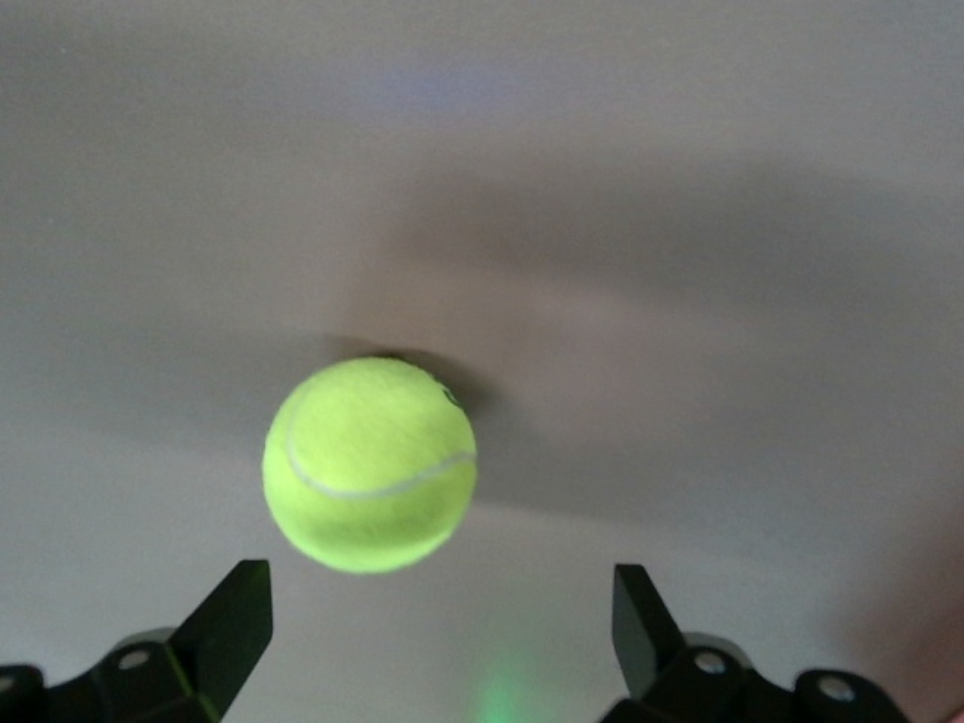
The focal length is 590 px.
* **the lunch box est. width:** not in this picture
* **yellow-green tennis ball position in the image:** <371, 464>
